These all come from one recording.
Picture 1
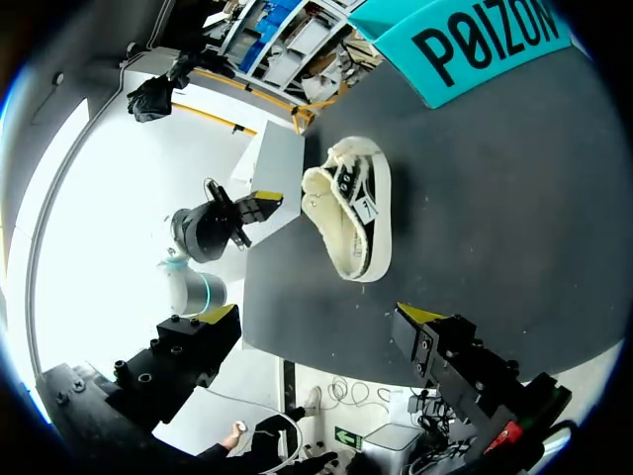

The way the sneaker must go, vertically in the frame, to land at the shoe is down.
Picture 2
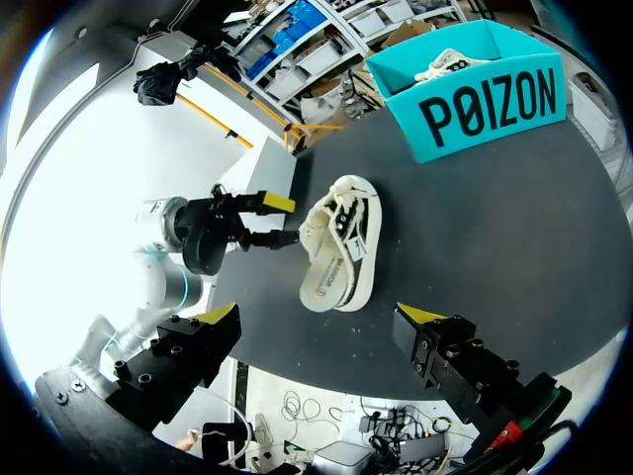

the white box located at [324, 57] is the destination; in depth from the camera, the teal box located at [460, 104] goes farther
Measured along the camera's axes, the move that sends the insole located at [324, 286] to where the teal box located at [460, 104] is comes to 21.4 cm to the right, 28.1 cm up and 8.6 cm back.
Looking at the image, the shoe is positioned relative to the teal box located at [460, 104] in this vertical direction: down.
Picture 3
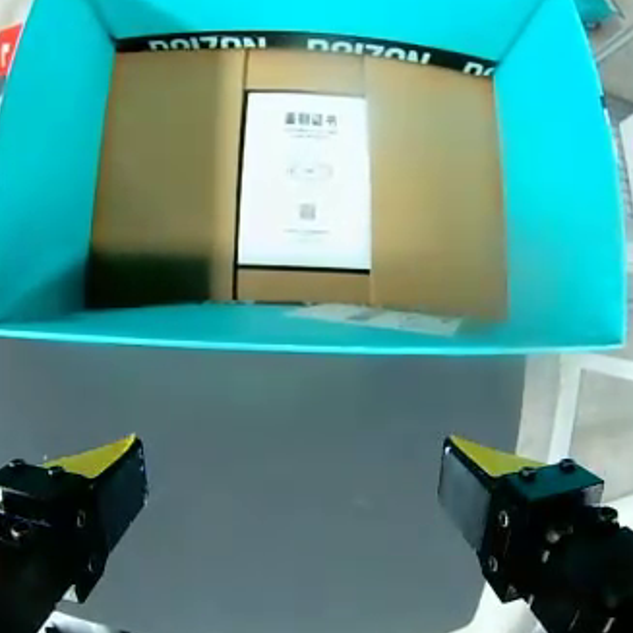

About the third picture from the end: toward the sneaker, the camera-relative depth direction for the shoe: closer
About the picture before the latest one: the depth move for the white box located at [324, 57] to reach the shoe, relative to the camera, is closer
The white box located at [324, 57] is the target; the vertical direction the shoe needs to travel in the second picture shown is up.
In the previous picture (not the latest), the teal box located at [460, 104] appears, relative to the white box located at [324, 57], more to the right.
